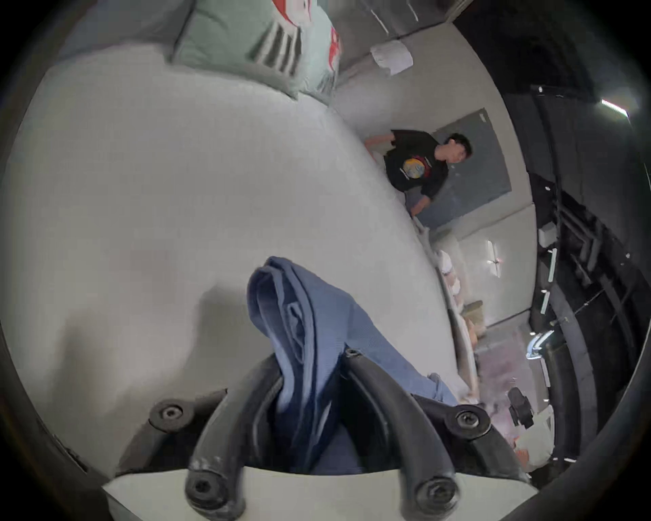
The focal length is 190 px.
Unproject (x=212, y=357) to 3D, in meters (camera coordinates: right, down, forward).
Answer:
(-0.073, 0.063, 0.100)

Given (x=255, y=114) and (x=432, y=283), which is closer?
(x=255, y=114)

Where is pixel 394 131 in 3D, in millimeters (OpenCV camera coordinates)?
(508, -954, 1157)

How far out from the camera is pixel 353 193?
0.43 m

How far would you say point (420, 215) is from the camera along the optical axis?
2894 millimetres

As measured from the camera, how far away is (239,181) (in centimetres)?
17.2

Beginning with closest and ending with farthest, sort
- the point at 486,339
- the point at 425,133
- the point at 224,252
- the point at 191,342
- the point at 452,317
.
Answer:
the point at 191,342, the point at 224,252, the point at 425,133, the point at 452,317, the point at 486,339

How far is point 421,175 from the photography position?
51.94 inches

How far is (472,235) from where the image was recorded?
9.223 feet

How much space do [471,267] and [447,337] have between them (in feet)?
10.85

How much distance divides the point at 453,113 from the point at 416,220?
202.8 centimetres

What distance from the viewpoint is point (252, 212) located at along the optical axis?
0.17 m

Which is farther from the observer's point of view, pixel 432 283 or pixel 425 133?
pixel 425 133

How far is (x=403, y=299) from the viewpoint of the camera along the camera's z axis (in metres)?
0.43

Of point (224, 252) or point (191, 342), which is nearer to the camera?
point (191, 342)

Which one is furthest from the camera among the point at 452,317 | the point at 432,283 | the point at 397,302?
the point at 452,317

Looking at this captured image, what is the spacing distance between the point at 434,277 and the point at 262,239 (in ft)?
4.27

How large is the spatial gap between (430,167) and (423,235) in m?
0.59

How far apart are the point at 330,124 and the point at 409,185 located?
103.3 centimetres

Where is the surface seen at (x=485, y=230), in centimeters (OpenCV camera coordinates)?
(285.4, -54.2, 266.4)

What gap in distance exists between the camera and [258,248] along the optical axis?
0.542 feet

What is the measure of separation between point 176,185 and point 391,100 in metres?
2.85

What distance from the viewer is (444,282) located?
7.720 ft
